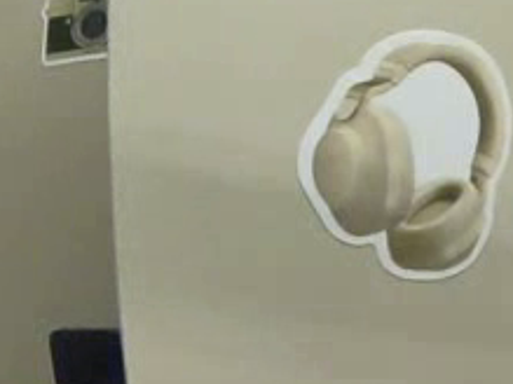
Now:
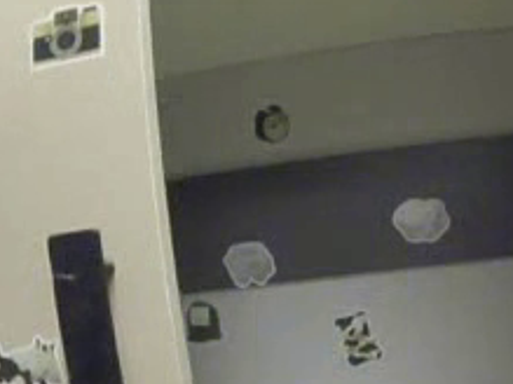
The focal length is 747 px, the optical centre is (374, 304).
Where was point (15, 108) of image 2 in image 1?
[17, 117]
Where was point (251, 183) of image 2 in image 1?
hidden
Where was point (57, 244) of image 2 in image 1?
[62, 343]
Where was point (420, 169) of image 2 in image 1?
out of view
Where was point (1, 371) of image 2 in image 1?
out of view
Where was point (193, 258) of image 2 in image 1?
hidden
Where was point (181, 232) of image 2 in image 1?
hidden
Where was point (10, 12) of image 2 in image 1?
out of view
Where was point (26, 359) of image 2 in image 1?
out of view
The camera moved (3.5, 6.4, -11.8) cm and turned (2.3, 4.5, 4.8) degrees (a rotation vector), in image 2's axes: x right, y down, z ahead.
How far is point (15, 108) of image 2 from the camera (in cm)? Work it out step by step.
Same point in image 1: (17, 117)
Lens distortion: too large to triangulate
Depth by eye: about 36.2 cm
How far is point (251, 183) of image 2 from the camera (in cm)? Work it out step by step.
Same point in image 1: hidden, so can't triangulate
Depth by eye: about 58.9 cm
